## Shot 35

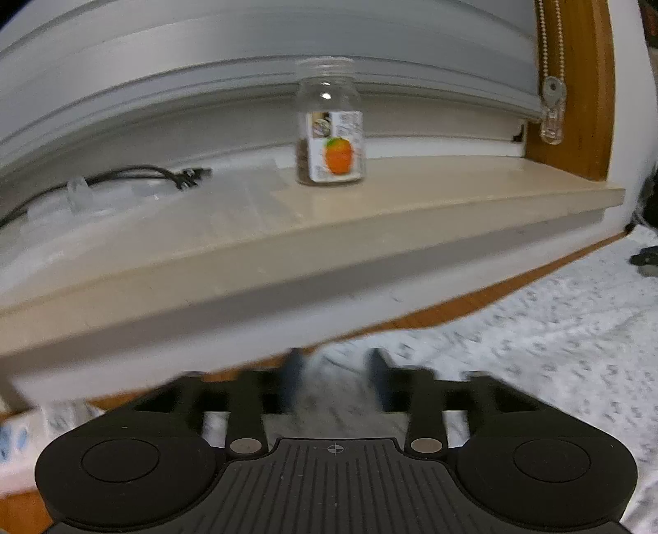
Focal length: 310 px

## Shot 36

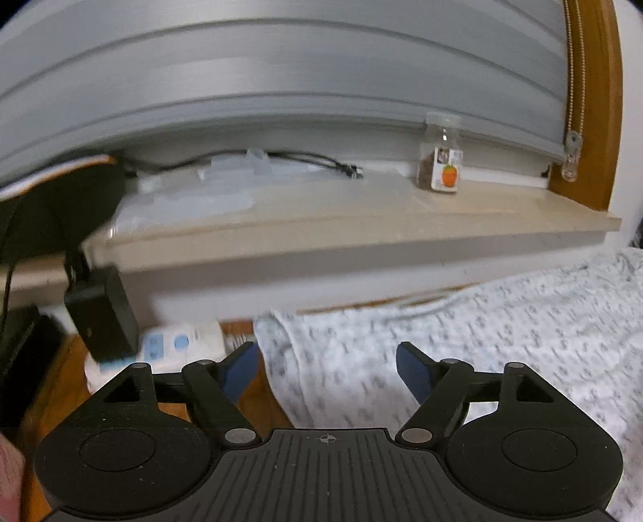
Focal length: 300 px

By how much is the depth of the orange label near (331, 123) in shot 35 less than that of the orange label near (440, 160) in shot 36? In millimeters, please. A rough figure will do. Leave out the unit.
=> 106
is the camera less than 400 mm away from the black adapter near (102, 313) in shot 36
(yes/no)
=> Yes
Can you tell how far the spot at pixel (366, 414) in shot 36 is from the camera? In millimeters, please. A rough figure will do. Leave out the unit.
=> 185
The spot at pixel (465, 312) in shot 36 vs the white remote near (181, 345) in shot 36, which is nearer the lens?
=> white remote near (181, 345) in shot 36
